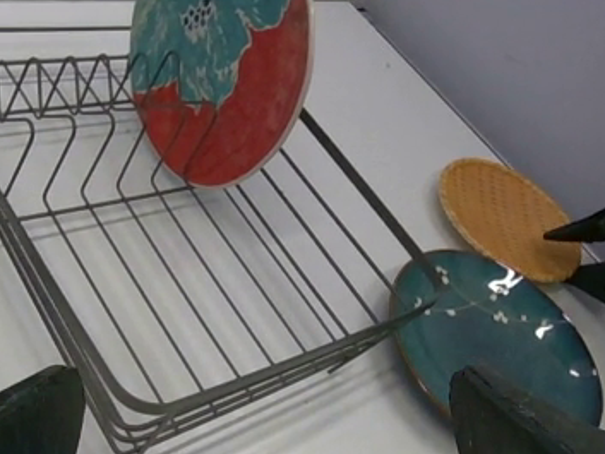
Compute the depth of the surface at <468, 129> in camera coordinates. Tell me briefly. In this image, the depth of the surface at <468, 129> is roughly 87.3 centimetres.
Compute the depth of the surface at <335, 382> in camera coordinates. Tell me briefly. In this image, the depth of the surface at <335, 382> is roughly 51.0 centimetres.
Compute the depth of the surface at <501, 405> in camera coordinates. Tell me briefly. In this image, the depth of the surface at <501, 405> is roughly 11.7 centimetres.
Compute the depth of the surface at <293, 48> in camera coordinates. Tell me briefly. In this image, the depth of the surface at <293, 48> is roughly 47.7 centimetres.
